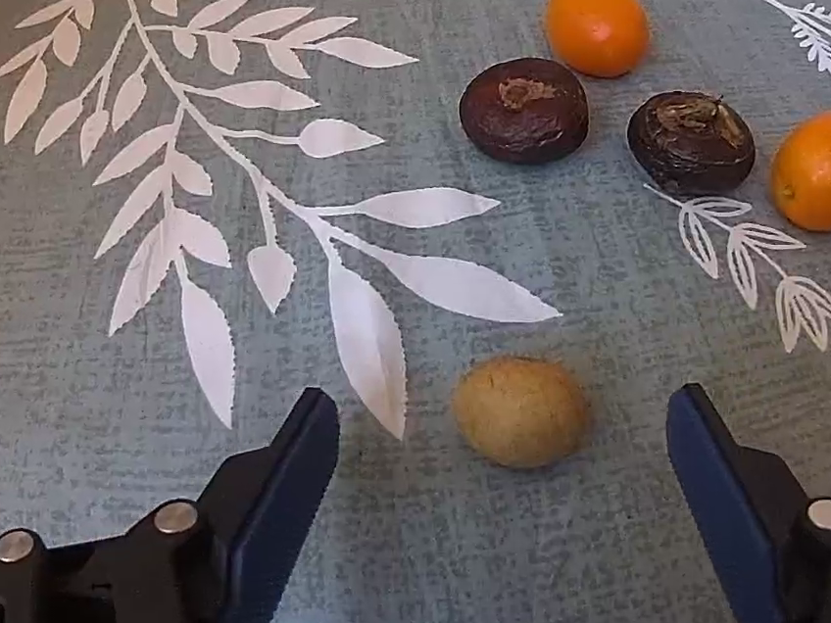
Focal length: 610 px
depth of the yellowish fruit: 4.7 inches.
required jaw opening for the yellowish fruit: 1.2 inches.
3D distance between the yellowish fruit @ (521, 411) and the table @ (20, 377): 5.6 inches.
